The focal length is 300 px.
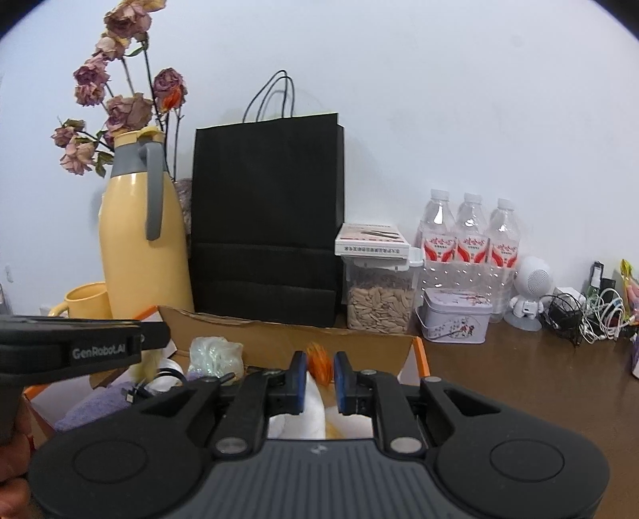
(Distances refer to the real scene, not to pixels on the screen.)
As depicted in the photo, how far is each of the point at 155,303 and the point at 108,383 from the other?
14.3 cm

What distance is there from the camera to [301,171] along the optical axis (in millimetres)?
405

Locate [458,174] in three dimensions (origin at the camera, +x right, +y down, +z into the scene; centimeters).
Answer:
(24.7, -20.3, 46.4)

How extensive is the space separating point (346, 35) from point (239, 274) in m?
0.49

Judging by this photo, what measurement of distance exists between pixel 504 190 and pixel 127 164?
619 mm

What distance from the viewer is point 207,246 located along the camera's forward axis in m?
0.47

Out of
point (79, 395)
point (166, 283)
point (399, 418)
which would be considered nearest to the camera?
point (399, 418)

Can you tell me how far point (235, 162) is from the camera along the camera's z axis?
1.404 feet

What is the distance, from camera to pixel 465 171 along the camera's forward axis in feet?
1.51

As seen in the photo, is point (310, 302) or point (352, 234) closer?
point (352, 234)

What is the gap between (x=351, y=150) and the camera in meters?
0.49

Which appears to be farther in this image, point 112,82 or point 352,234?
point 112,82

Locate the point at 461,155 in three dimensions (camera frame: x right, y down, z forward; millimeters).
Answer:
(253, -237, 451)

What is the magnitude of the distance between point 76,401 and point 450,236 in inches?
22.22

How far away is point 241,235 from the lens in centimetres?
45.8

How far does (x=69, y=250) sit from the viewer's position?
68.4 cm

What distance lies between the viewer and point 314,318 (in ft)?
1.52

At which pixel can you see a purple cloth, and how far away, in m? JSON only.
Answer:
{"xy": [95, 403], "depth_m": 0.177}
